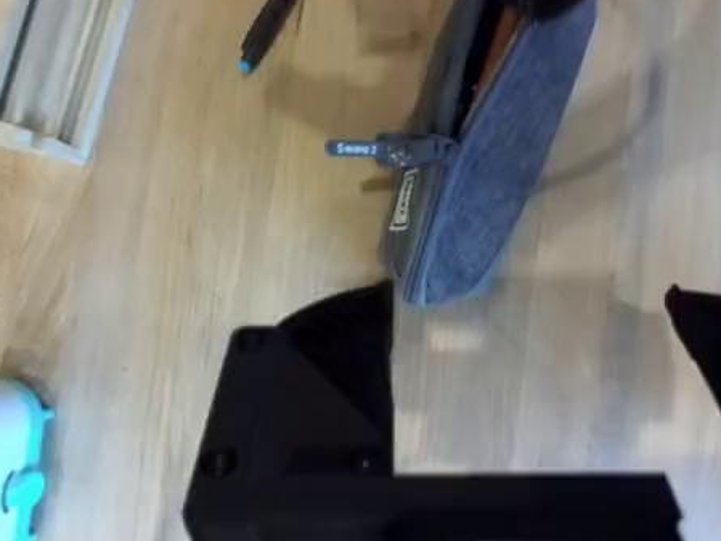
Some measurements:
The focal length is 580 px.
From where this photo was taken, how far away is pixel 694,264, in mm? 353 millimetres.
depth of pixel 480,127
Report lengths in mm. 287 millimetres.
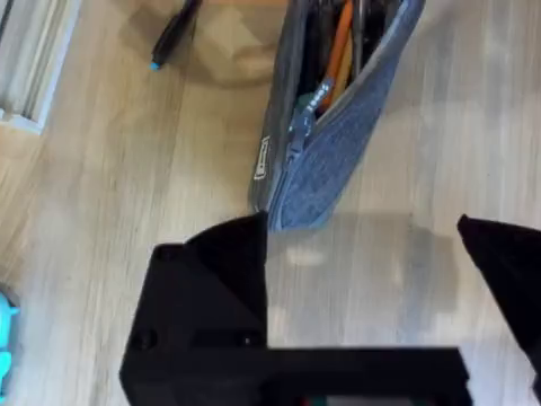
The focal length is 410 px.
From where this photo was taken, how far away is pixel 25,302, in mm? 408 millimetres.
depth of pixel 159,155
Report lengths in mm. 410 millimetres.
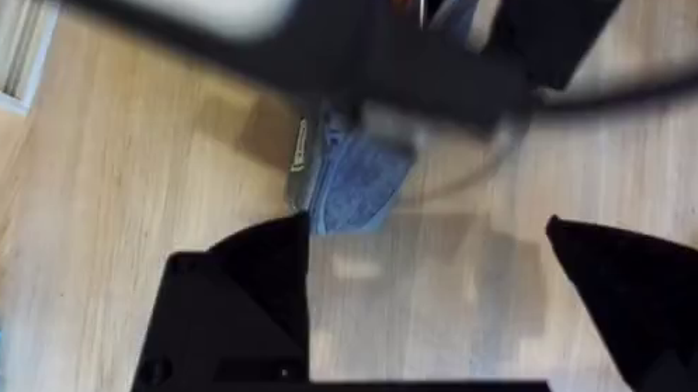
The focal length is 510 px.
From where this photo was taken, how far away is pixel 545,190, in mm? 383 millimetres.
depth of pixel 412,283
Report lengths in mm. 379 millimetres.
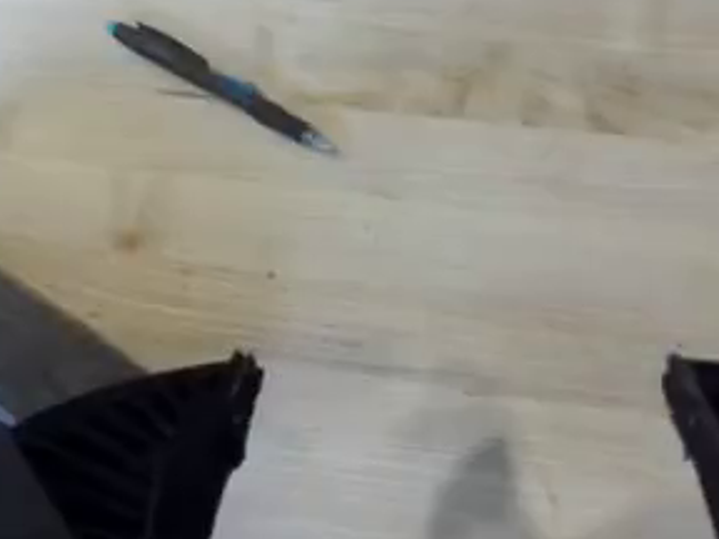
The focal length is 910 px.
From where this photo was taken, how far away is pixel 151,220, in mm? 493 millimetres.
depth of pixel 338,283
Report lengths in mm. 464 millimetres.
